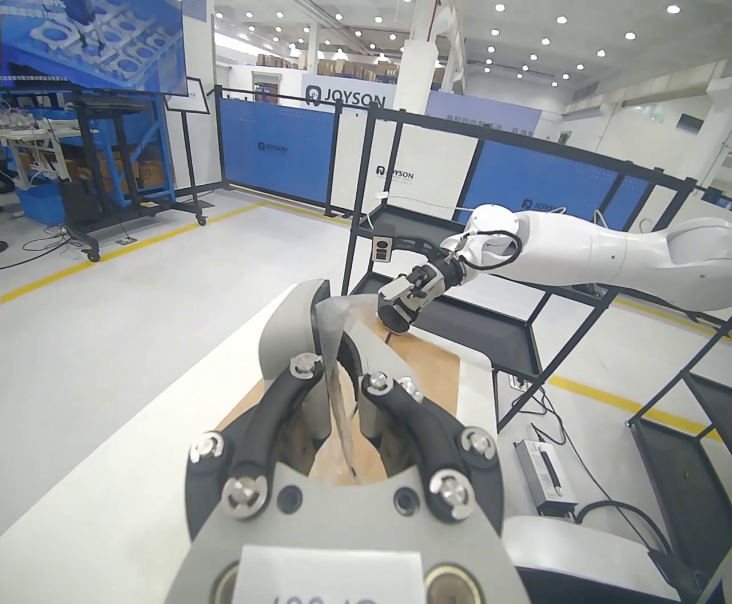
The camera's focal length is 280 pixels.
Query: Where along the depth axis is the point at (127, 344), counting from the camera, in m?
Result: Roughly 1.325 metres.
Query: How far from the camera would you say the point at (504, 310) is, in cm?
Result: Close to 210.6 centimetres.
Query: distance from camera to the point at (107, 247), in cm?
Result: That's 201.7 centimetres.
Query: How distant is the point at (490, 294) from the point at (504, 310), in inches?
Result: Approximately 9.4 inches.
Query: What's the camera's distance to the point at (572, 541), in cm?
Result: The point at (572, 541) sits about 59.8 centimetres away.
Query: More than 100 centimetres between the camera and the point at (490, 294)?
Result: yes
